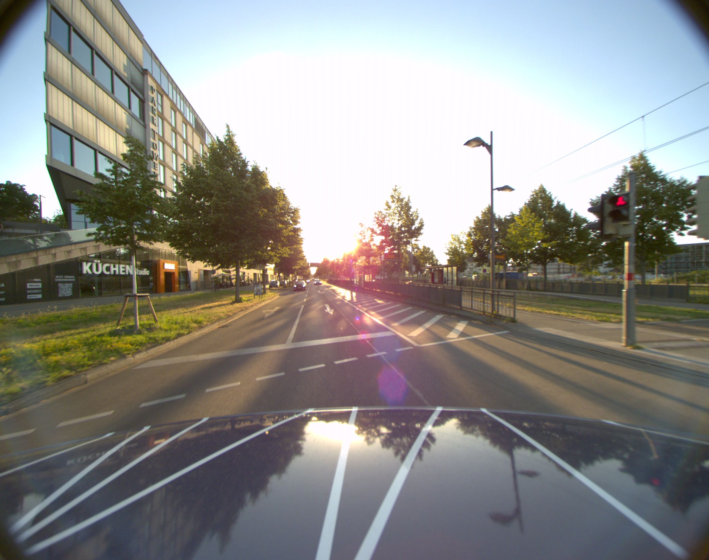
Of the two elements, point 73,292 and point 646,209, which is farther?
point 646,209

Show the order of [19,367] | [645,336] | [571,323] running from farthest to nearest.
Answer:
[571,323] > [645,336] > [19,367]

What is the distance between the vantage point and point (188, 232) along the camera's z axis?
1445 cm

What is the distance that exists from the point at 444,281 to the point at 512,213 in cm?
1264

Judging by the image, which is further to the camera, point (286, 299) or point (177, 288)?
point (177, 288)

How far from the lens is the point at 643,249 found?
23.0 metres

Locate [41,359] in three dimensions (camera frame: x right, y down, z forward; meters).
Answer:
(-6.45, 1.57, 5.10)

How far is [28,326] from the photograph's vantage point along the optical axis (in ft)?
28.2

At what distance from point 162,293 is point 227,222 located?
21600 mm

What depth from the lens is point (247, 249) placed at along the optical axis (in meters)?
15.3

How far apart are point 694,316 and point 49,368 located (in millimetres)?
18737

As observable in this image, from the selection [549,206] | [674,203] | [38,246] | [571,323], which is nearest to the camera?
[571,323]

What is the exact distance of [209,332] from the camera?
28.9 feet

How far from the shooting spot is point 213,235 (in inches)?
646

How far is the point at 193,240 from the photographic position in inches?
599

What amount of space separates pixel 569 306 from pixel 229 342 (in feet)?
52.6

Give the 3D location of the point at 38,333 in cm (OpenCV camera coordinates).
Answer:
(-967, 154, 759)

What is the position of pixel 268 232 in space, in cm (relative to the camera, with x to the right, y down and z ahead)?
(-590, -339, 1673)

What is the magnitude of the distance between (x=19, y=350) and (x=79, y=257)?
20357 mm

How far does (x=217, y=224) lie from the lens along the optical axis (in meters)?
14.1

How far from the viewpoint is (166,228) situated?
27.3ft

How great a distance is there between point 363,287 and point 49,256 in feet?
87.4

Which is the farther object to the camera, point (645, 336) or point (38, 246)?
point (38, 246)
